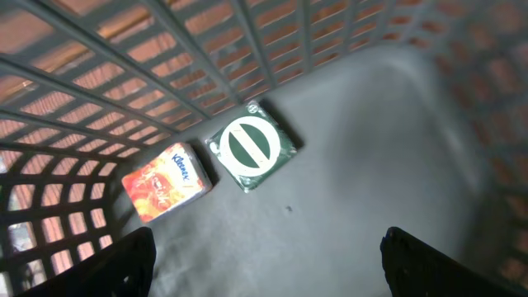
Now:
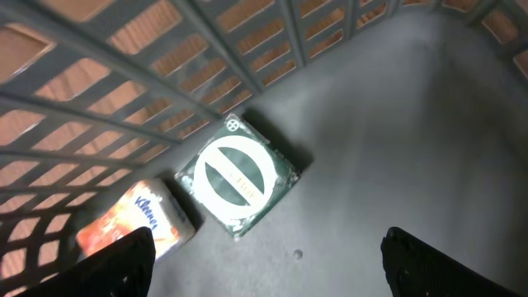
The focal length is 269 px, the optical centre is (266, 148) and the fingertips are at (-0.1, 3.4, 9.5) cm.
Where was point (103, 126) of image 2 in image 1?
[171, 97]
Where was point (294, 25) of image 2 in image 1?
[307, 45]
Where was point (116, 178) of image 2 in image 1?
[158, 139]
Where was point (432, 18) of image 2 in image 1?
[401, 51]
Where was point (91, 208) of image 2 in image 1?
[133, 161]
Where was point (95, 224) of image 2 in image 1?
[138, 172]
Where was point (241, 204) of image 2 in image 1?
[252, 166]
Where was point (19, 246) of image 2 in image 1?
[81, 181]
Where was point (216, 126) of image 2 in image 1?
[239, 108]
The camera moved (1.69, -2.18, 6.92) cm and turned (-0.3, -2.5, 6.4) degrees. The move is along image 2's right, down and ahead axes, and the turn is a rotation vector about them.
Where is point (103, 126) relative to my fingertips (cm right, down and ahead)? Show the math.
In image 1: (171, 97)
Lens distortion: small
Without the rotation = (171, 97) rotated by (0.3, 2.5, -6.4) degrees = (179, 106)
Parallax in x = 179 - 103 = 76 px
Pixels from centre = 179 - 266 = -87 px
Depth = (focal length * move right - pixels from centre * move ahead) / parallax = (269 * 1.69 - (-87) * 6.92) / 76 = (454.61 - (-602.04)) / 76 = 1056.65 / 76 = 13.9 cm
Right of the camera = (x - centre x) * depth / focal length = (103 - 266) * 13.9 / 269 = -8.4 cm
Down from the camera = (y - centre y) * depth / focal length = (126 - 148) * 13.9 / 269 = -1.1 cm
From the fingertips = (right, down, depth) - fingertips = (-8.4, -1.1, 13.9) - (-0.1, 3.4, 9.5) = (-8.3, -4.5, 4.4) cm
Between the fingers? no
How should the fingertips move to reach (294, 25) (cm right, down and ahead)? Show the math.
In image 1: (307, 45)
Lens distortion: small
Without the rotation = (307, 45) rotated by (0.3, 2.5, -6.4) degrees = (307, 38)
Parallax in x = 307 - 294 = 13 px
Pixels from centre = 307 - 266 = 41 px
Depth = (focal length * move right - pixels from centre * move ahead) / parallax = (269 * 1.69 - 41 * 6.92) / 13 = (454.61 - 283.72) / 13 = 170.89 / 13 = 13.1 cm
Right of the camera = (x - centre x) * depth / focal length = (294 - 266) * 13.1 / 269 = 1.4 cm
Down from the camera = (y - centre y) * depth / focal length = (25 - 148) * 13.1 / 269 = -6.0 cm
From the fingertips = (right, down, depth) - fingertips = (1.4, -6.0, 13.1) - (-0.1, 3.4, 9.5) = (1.5, -9.4, 3.6) cm
Between the fingers? no
